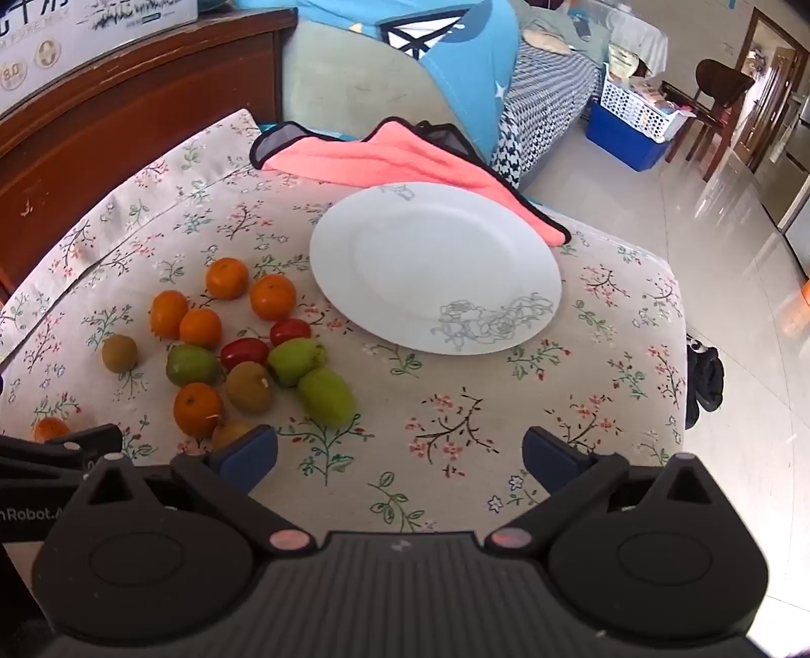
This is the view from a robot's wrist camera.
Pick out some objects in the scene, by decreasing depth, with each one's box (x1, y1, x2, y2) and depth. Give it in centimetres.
1. blue storage box: [586, 104, 670, 172]; 134.2 cm
2. white plastic basket: [600, 70, 688, 143]; 110.7 cm
3. black shoe: [695, 347, 724, 412]; 62.4 cm
4. black shoe: [685, 345, 700, 429]; 58.9 cm
5. pink cloth: [263, 121, 566, 246]; 35.8 cm
6. blue blanket: [236, 0, 519, 161]; 31.1 cm
7. white plate: [310, 183, 561, 354]; 29.7 cm
8. red tomato: [270, 318, 312, 346]; 23.3 cm
9. red tomato: [220, 337, 270, 372]; 21.9 cm
10. green fruit: [267, 338, 327, 387]; 21.2 cm
11. green fruit: [102, 334, 138, 374]; 20.3 cm
12. green fruit: [297, 367, 356, 428]; 20.2 cm
13. green fruit: [166, 345, 219, 387]; 20.1 cm
14. green fruit: [225, 361, 273, 414]; 20.1 cm

